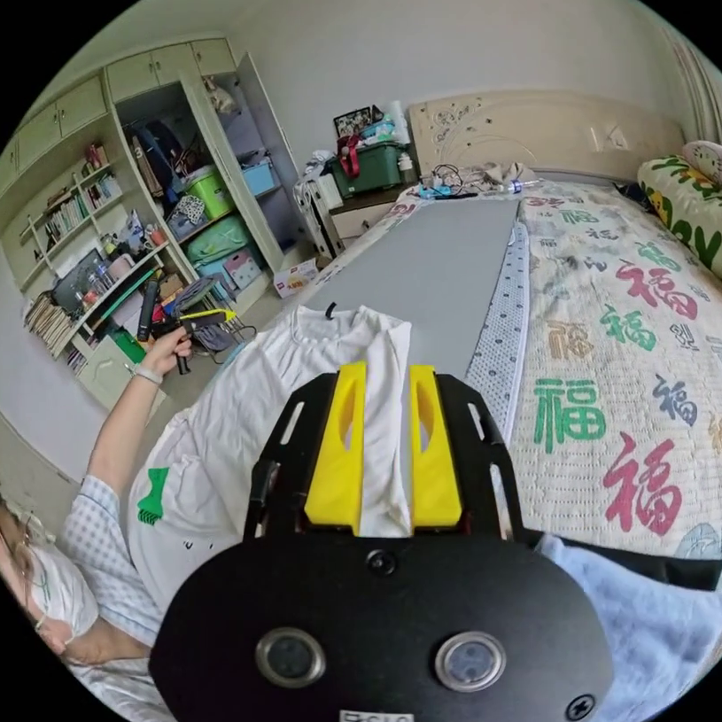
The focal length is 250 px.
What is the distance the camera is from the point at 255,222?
2.223 m

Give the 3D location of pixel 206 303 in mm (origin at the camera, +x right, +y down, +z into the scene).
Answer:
(-1479, -551, 2130)

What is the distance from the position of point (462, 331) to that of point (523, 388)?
0.158m

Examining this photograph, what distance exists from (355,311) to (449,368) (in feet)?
0.963

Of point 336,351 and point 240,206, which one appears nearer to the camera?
point 336,351

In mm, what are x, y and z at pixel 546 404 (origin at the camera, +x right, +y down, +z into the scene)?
(263, 61, 292)

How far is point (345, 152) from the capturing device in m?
1.621

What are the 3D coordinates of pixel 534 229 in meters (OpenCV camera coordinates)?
(0.602, -0.474, 0.683)

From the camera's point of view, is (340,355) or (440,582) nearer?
(440,582)

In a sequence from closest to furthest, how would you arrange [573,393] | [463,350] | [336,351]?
[573,393] → [463,350] → [336,351]

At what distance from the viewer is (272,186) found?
245.2cm

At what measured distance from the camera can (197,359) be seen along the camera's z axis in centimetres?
222.1

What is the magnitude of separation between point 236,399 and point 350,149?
2.056 m

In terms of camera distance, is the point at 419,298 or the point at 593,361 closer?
the point at 593,361

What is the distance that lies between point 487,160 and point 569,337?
6.281 ft

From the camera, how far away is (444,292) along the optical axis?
1.796 ft

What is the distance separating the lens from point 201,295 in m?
1.598

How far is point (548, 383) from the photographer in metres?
0.314

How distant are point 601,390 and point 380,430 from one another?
0.344 metres

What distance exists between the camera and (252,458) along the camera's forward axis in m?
0.374

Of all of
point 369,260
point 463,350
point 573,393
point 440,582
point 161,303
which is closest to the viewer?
point 440,582

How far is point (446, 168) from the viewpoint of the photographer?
4.411 feet

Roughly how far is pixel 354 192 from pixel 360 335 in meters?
1.972
